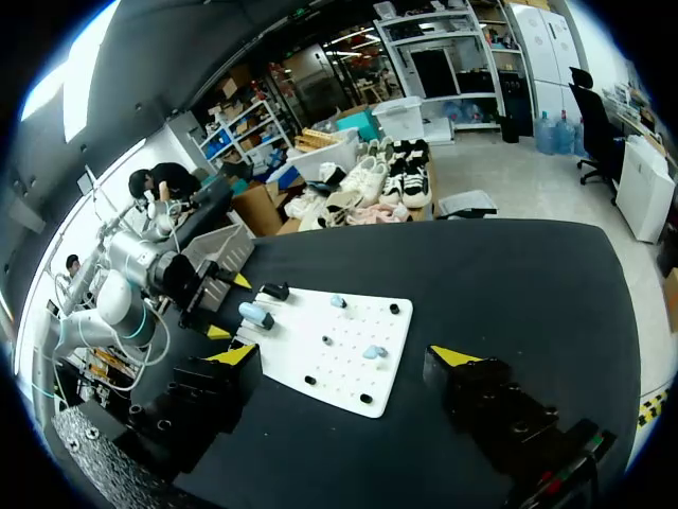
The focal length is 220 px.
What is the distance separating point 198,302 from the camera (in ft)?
1.102

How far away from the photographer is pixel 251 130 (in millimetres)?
3037

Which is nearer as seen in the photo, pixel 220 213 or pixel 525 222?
pixel 525 222

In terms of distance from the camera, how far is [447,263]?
12.25 inches

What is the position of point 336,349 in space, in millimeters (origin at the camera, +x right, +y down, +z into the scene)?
(-10, 111, 285)

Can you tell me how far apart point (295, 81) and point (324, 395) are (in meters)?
4.147

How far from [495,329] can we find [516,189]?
1.785 m

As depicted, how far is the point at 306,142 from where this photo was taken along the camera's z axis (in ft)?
4.114

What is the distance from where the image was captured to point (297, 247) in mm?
495

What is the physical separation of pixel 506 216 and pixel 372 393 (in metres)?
1.547

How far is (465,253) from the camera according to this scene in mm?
307

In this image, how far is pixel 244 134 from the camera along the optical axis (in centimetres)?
311.6

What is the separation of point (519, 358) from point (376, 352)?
0.175 meters

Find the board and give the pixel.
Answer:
[339, 362]

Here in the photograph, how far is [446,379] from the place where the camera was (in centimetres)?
7.4

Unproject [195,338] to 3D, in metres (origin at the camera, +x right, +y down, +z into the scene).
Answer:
(-0.360, 0.176, 0.435)

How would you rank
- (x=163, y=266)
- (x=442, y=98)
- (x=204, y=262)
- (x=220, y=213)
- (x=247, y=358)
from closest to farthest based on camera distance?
(x=247, y=358) < (x=163, y=266) < (x=204, y=262) < (x=220, y=213) < (x=442, y=98)

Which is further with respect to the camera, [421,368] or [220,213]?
[220,213]
